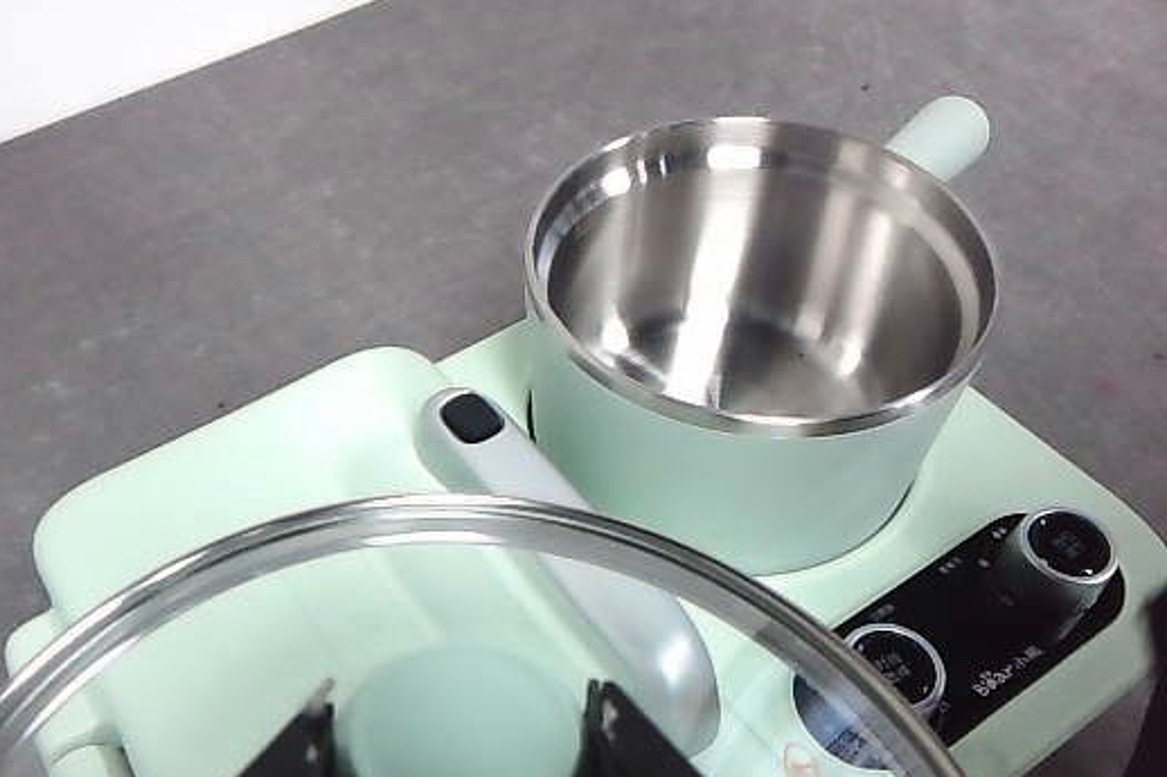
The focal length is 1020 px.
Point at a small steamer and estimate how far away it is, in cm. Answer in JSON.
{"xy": [762, 370], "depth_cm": 41.6}
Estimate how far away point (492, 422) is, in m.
0.332
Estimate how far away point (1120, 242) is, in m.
0.551
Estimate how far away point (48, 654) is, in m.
0.158
